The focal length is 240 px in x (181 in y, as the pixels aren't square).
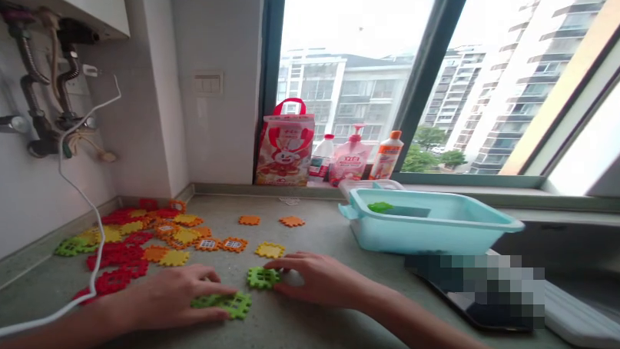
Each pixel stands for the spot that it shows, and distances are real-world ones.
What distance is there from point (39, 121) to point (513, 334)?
2.712ft

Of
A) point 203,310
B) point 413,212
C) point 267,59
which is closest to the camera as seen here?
point 203,310

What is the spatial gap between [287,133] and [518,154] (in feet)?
2.912

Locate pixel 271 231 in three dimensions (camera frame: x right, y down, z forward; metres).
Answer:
(-0.091, 0.179, 0.556)

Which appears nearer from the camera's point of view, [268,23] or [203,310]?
[203,310]

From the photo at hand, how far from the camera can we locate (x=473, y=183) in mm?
1134

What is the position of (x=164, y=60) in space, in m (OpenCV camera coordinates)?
(-0.333, -0.356, 0.502)

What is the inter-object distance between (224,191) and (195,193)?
0.340 ft

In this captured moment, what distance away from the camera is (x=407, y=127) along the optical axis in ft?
2.967

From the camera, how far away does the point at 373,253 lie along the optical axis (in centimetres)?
54.5

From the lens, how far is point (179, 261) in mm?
381

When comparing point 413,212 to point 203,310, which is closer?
point 203,310

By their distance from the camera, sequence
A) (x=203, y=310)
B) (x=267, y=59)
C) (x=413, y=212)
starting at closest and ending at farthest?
(x=203, y=310) → (x=413, y=212) → (x=267, y=59)

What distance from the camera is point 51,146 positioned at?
30.5cm

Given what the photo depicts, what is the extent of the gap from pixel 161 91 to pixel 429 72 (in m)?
0.737

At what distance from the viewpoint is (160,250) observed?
0.400 m

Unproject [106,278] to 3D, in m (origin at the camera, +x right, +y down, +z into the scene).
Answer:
(-0.332, 0.234, 0.295)

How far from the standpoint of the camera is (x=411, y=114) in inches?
35.14

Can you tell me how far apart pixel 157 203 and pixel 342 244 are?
493mm

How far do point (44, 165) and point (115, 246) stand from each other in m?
0.255

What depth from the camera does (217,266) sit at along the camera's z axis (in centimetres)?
39.1

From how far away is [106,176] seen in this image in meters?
0.505
